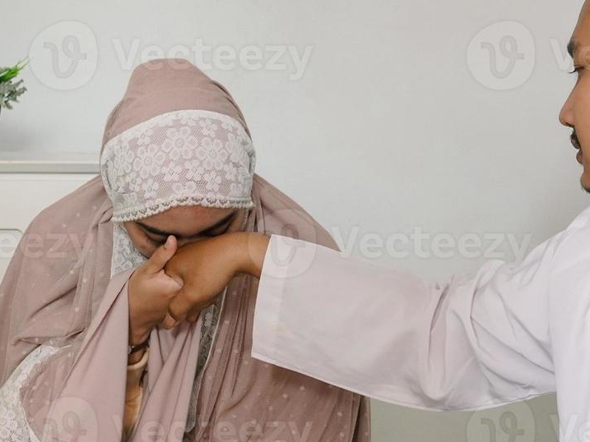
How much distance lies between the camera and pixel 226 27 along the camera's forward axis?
325cm

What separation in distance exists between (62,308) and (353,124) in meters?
1.41

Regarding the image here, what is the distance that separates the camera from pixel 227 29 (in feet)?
10.7

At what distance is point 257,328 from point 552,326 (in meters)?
0.37

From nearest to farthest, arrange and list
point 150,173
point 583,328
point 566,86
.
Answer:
point 583,328 < point 150,173 < point 566,86

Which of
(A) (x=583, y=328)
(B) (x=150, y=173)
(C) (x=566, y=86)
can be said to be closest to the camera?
(A) (x=583, y=328)

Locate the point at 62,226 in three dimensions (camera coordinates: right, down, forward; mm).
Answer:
(-351, 8, 1866)

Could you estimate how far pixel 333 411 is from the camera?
1.85m

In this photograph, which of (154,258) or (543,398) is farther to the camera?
(543,398)

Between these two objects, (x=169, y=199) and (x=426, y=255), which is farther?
(x=426, y=255)

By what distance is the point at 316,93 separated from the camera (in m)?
3.16

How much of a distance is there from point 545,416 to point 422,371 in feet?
4.87

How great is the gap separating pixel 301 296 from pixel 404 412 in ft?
5.27

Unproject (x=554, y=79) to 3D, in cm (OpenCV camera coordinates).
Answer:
(60, -33, 293)

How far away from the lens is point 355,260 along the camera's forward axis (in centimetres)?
166

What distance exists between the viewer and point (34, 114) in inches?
139

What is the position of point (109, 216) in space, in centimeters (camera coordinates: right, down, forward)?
(-28, -1, 185)

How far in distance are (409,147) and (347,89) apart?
0.71 feet

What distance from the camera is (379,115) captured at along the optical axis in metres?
3.10

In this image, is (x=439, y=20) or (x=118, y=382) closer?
(x=118, y=382)

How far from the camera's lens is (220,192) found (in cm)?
164

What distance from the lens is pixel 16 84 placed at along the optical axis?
310 cm

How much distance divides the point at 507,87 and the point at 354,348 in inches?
60.4
